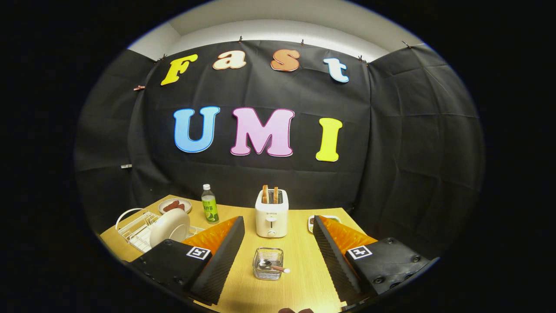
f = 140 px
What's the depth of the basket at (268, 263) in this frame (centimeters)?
32.0
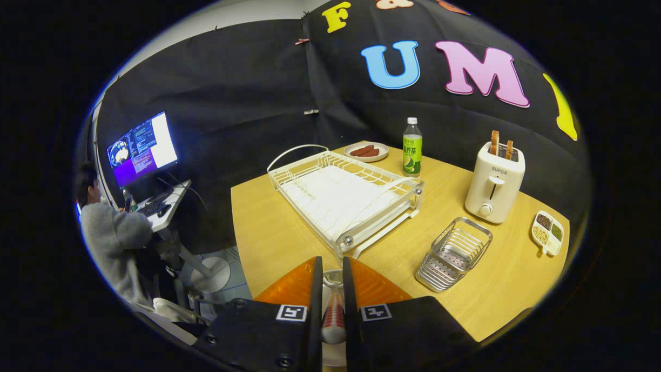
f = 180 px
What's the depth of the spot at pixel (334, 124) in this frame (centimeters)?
114.3
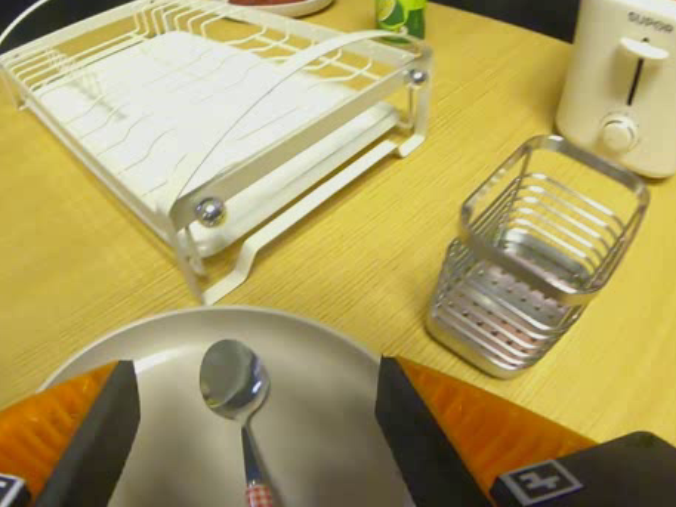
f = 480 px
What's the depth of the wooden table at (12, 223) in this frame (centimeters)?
34.3
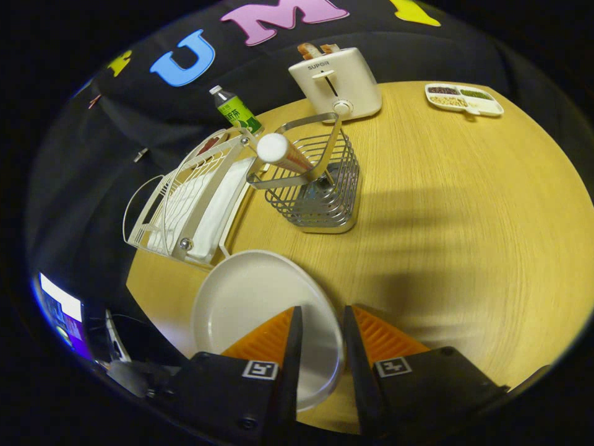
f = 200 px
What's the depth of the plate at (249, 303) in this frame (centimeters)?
20.5
